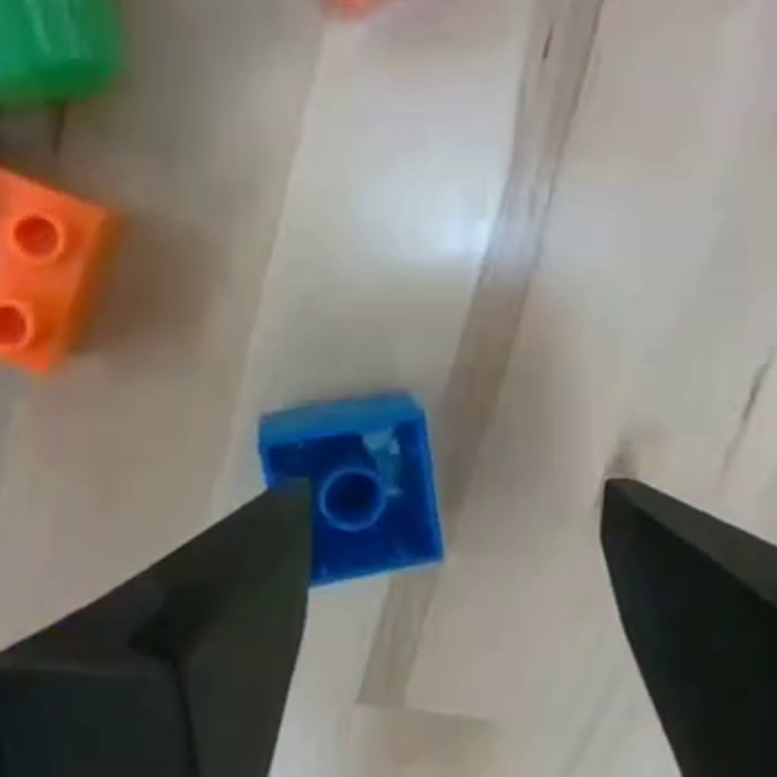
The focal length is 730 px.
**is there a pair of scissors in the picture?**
no, there aren't any scissors

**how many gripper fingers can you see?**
there are two gripper fingers.

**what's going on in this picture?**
a dark gripper is over a pale wood-look surface with a hollow blue toy block lying open side up, an orange block off to the left and a green object in the top corner.

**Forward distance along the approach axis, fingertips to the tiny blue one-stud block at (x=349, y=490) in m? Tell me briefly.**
Approx. 0.030 meters.

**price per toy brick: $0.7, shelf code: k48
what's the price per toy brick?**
$0.7 each

